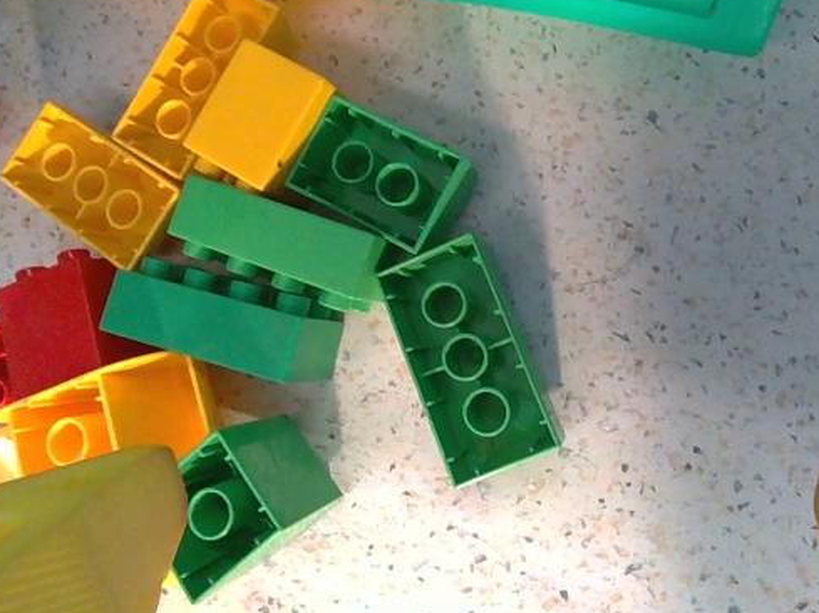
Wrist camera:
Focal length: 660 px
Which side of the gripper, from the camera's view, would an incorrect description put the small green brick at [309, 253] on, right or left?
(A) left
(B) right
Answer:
(B) right
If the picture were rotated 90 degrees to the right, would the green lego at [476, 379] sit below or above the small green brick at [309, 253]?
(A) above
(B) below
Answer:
(B) below
